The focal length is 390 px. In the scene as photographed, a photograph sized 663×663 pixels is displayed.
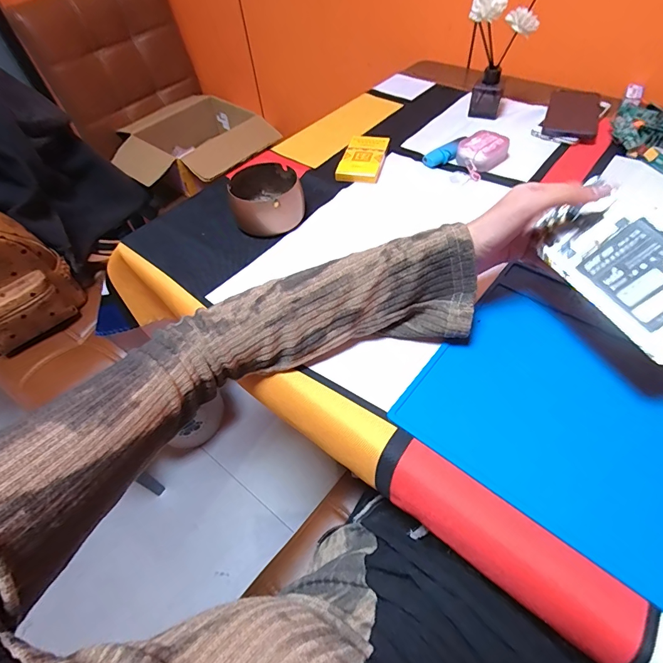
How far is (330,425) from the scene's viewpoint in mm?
327

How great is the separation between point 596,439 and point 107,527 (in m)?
1.130

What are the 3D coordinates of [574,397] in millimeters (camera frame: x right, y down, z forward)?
(202, 55, 323)

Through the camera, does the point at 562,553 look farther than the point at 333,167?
No

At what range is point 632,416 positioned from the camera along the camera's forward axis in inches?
11.91

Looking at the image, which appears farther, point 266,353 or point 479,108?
point 479,108

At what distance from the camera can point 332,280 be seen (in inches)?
12.85

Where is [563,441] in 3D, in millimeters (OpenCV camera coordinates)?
(185, 88, 311)

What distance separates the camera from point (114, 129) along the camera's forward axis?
1.068 meters

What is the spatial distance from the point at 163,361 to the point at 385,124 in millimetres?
527

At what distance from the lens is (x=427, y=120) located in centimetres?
61.7

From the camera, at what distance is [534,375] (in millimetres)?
338

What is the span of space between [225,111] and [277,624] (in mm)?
1324

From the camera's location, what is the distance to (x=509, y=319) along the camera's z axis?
1.199ft

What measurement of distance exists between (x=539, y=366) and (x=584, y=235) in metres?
0.113

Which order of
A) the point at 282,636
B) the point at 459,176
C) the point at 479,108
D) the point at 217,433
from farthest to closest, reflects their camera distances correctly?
the point at 217,433 > the point at 479,108 > the point at 459,176 > the point at 282,636

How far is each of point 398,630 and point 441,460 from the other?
0.122 m

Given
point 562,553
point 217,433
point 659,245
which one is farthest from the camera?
point 217,433

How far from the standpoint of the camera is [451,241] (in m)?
0.314

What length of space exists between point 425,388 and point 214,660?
0.747 feet

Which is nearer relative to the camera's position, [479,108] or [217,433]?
[479,108]

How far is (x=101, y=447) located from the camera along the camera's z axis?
0.229 metres

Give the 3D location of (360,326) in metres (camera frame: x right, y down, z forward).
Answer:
(0.026, -0.005, 0.347)
